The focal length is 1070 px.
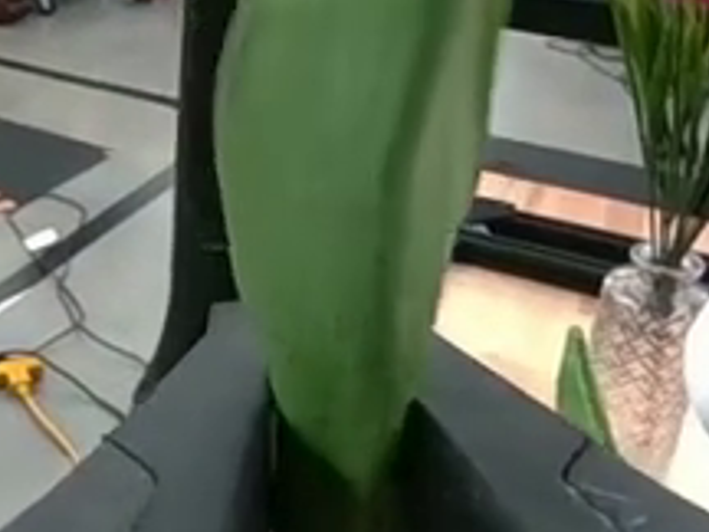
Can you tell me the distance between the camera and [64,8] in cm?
398.8

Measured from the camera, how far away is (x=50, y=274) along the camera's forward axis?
2.340 metres

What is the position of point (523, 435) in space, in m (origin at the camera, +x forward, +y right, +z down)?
(0.079, 0.012, 0.012)

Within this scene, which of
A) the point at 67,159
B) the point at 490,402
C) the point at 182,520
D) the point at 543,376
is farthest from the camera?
the point at 67,159

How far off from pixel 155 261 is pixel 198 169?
781 mm

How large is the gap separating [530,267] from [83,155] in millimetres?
2290

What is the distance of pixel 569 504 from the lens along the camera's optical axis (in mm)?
69

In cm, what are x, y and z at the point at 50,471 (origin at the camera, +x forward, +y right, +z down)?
(178.9, -51.6, 34.7)

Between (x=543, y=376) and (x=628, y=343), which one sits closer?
(x=628, y=343)

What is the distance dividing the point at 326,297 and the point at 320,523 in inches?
0.83

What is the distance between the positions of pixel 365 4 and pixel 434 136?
0.011 metres

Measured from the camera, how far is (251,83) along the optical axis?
75 mm

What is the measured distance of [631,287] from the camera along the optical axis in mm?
553

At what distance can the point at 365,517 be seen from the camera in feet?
0.293

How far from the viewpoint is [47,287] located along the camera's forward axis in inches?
89.90

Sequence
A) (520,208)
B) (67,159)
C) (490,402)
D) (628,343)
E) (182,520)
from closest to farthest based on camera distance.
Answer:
1. (182,520)
2. (490,402)
3. (628,343)
4. (520,208)
5. (67,159)

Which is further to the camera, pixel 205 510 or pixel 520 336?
pixel 520 336

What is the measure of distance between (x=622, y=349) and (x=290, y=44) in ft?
1.676

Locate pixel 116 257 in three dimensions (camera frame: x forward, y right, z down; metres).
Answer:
(2.433, -0.555, -0.019)

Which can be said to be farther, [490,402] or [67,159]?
[67,159]

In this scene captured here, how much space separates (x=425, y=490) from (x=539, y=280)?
723 millimetres

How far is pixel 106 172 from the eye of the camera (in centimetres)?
280.3

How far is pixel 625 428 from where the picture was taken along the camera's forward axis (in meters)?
0.582
